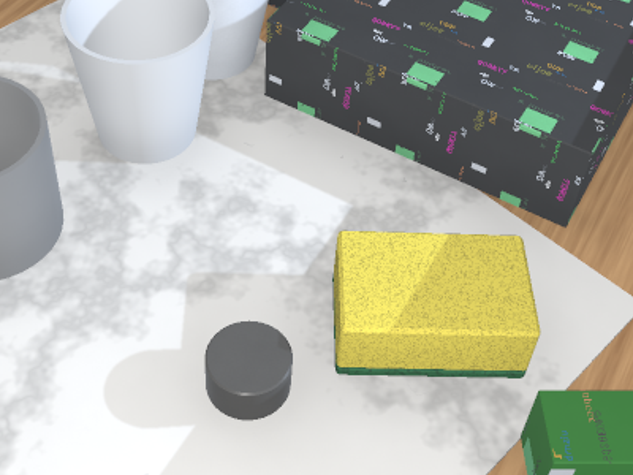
Give me the depth of the sponge at pixel 432,304.
Options: 0.189 m | 0.113 m | 0.314 m | 0.523 m

0.523 m

How far from the camera would you say the surface at 239,59 is?
Options: 2.280 m | 0.671 m | 1.237 m | 0.364 m

0.671 m

How far are the sponge at pixel 432,304 and the surface at 462,361 from each other?
Options: 0.062 m | 0.035 m | 0.109 m

0.035 m

What's the distance to the box at pixel 467,56 from the camera position?
Options: 0.150 m | 0.613 m | 0.303 m | 1.237 m

0.613 m

Who's closer to the camera, the surface at 103,472 or the surface at 526,56?
Options: the surface at 526,56 | the surface at 103,472

the surface at 103,472

i need the depth for the surface at 462,361
Options: 0.534 m | 0.760 m

0.534 m

Estimate how far from the lens the surface at 323,119 is.
Options: 0.658 m | 0.332 m

0.658 m

